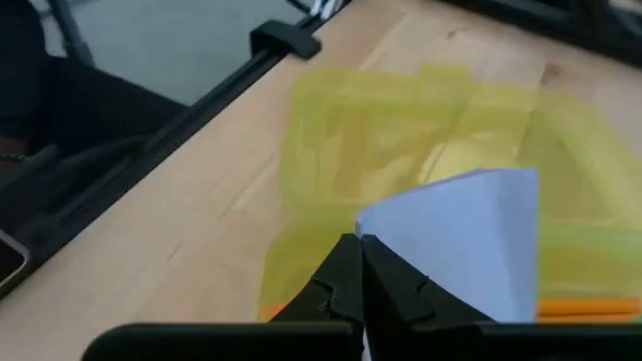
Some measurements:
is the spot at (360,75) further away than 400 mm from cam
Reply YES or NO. NO
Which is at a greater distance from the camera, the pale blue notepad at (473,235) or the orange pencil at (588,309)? Probably the orange pencil.
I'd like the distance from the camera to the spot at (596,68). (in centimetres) Around 31.3 cm.
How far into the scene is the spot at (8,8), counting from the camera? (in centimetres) That's 42.5 cm.
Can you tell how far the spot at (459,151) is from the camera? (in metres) Depth: 0.241 m.
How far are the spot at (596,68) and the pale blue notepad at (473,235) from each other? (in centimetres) Approximately 29.2 cm.
